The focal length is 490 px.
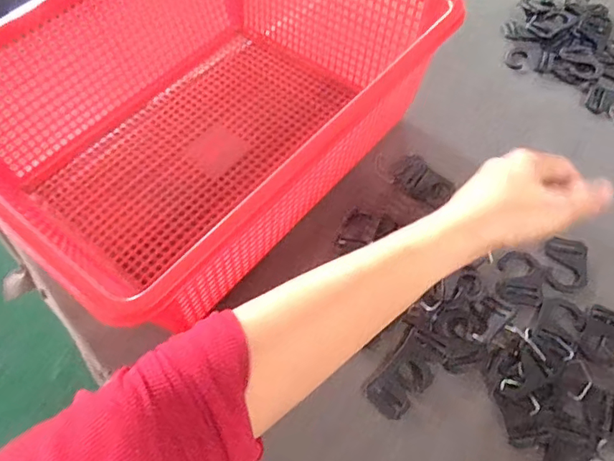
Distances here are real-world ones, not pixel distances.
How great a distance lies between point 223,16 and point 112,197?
0.907ft

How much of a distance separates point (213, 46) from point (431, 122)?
28.8 cm

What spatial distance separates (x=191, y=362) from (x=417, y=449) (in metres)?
0.19

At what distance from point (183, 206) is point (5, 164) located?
0.18 m

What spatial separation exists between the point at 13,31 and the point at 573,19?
60.4cm

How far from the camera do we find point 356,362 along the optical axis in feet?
1.26

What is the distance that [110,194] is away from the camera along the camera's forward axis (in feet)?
1.64

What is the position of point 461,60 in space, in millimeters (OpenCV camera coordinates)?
(179, -196, 579)

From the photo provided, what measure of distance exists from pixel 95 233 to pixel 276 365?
0.931ft

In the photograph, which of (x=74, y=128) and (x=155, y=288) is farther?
(x=74, y=128)

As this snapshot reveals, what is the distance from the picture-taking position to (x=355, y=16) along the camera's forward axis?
515mm

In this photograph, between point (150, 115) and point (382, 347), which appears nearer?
point (382, 347)

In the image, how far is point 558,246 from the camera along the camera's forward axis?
0.44 meters

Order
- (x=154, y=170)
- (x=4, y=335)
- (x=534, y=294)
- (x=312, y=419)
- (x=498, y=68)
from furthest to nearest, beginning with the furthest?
(x=4, y=335) → (x=498, y=68) → (x=154, y=170) → (x=534, y=294) → (x=312, y=419)

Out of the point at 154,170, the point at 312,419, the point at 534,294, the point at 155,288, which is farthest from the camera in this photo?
the point at 154,170

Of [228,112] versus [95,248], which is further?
[228,112]

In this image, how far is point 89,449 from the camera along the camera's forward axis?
21.6 centimetres

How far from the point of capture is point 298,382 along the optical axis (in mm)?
281

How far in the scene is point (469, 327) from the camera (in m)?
0.40

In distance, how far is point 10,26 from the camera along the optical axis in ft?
1.47

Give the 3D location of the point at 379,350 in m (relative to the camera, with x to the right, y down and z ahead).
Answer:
(0.058, 0.097, 0.388)

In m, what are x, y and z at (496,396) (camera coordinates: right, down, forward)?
(0.143, 0.126, 0.365)

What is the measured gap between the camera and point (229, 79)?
1.891 feet
